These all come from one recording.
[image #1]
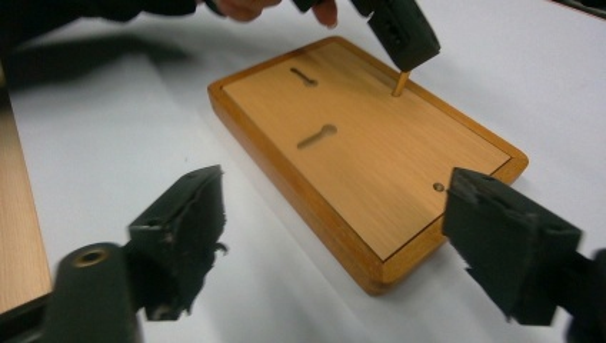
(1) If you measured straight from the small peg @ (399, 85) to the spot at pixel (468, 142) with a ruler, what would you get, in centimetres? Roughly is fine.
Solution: About 6 cm apart.
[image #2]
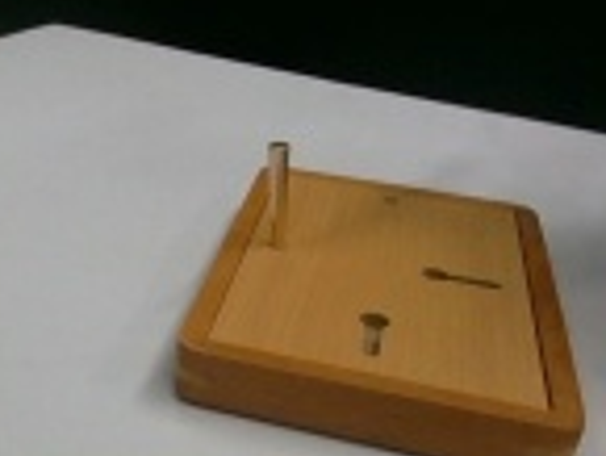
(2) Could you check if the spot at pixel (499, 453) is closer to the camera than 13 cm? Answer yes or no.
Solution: No.
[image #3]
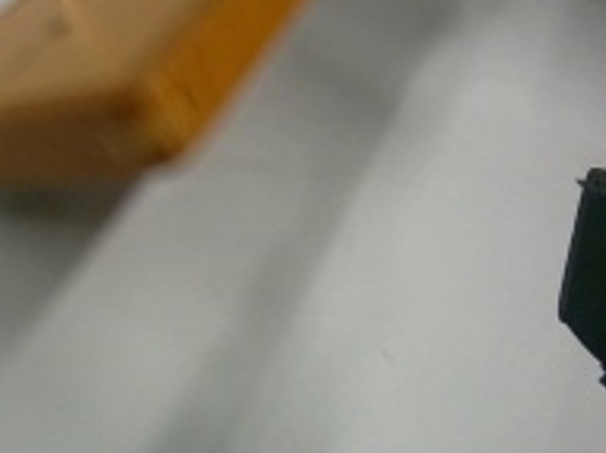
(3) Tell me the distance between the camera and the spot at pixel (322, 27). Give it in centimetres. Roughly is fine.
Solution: It's about 28 cm away.
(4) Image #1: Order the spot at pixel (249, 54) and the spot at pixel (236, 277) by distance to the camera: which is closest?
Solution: That's the spot at pixel (236, 277).
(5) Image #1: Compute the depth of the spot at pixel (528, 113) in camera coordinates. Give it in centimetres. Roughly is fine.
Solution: The depth is 23 cm.
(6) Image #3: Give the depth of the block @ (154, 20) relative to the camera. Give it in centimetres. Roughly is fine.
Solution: I'd say 15 cm.
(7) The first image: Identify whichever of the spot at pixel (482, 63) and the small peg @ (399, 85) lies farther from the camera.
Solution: The spot at pixel (482, 63) is the more distant one.
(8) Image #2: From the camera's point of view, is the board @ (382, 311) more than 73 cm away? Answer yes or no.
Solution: No.
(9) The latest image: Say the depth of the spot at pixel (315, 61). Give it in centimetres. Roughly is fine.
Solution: Approximately 27 cm.
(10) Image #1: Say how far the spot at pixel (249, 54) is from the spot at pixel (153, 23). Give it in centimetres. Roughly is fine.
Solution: 12 cm
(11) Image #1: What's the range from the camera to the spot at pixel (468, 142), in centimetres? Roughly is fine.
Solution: Maybe 18 cm.
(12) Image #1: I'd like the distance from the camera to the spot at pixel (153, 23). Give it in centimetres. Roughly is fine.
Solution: I'd say 31 cm.
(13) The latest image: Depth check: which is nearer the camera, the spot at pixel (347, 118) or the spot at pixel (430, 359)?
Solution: The spot at pixel (430, 359), it seems.
